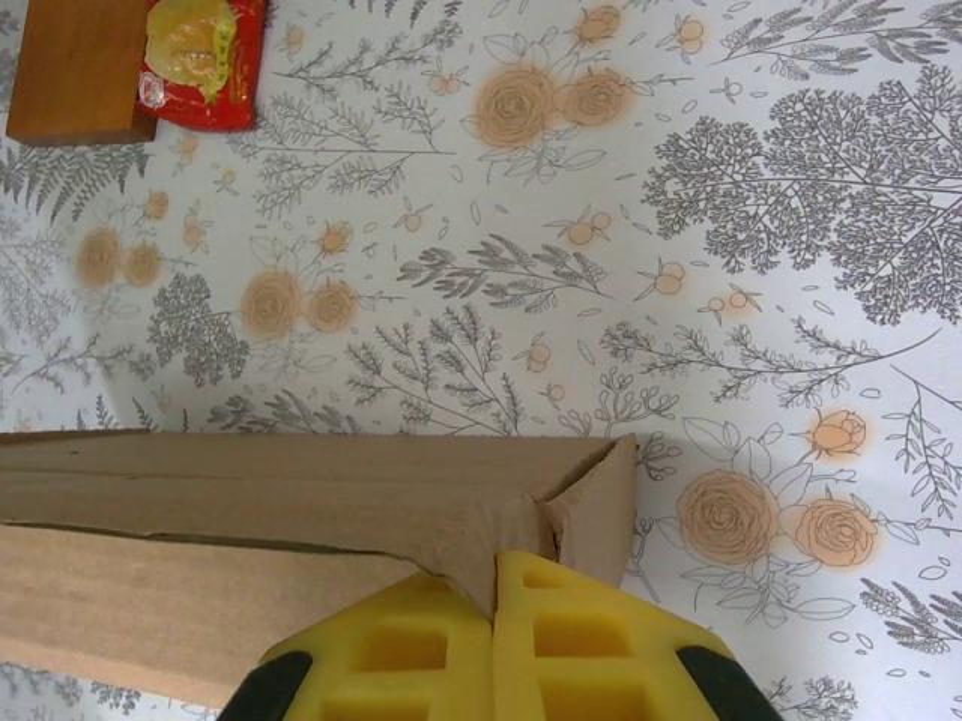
the red snack packet at column 202, row 56 side relative to gripper (left/right) - Left.
forward gap from the fingertips along the gripper's pointing direction to the red snack packet at column 202, row 56 - 32.8 cm.
in-hand camera vertical offset from the gripper axis to the red snack packet at column 202, row 56 - Up by 9.0 cm.
